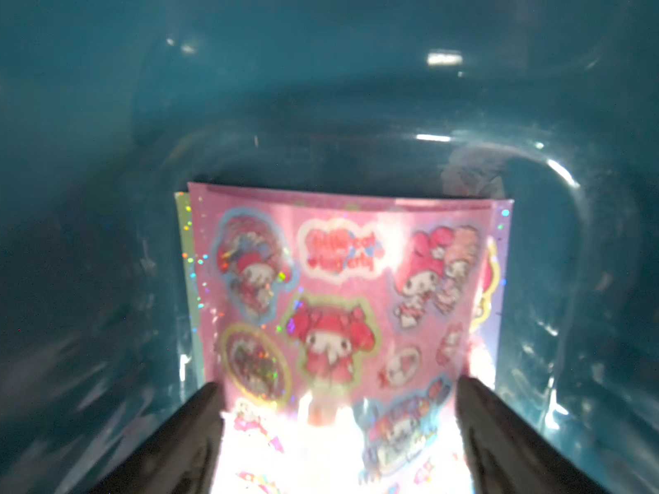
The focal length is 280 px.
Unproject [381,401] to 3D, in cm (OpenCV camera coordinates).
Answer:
(1.6, 4.3, 8.4)

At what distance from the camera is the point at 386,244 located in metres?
0.073

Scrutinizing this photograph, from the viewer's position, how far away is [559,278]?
0.269 feet

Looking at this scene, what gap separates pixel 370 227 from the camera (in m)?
0.072

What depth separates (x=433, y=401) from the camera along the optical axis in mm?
86

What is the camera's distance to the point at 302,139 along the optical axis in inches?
2.97

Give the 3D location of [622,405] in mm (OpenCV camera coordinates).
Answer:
(86, 43, 79)

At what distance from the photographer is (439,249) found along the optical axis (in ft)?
0.245

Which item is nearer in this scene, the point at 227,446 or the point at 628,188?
the point at 628,188

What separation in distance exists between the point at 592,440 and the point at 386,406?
6.8cm

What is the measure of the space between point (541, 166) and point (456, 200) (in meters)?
0.026

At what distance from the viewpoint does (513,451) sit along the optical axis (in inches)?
2.47

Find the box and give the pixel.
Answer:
(82, 213)

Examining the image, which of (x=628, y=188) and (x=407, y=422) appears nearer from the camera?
(x=628, y=188)

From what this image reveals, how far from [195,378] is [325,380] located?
0.047 m

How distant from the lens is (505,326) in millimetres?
87

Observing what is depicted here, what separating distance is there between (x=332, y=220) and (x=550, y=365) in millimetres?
87

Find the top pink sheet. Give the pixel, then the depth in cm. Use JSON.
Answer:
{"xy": [339, 278], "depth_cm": 7.6}
